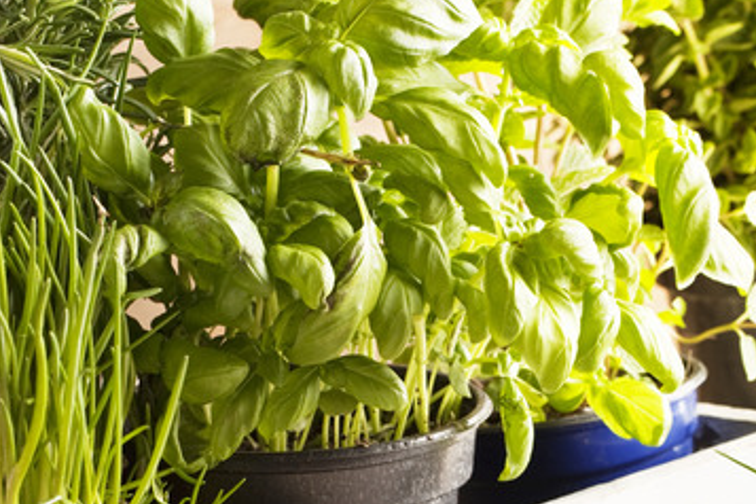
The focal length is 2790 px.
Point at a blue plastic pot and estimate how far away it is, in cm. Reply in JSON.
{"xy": [572, 456], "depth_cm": 134.7}
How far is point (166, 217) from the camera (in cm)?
112.2
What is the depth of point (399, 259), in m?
1.17
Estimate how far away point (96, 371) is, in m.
1.13
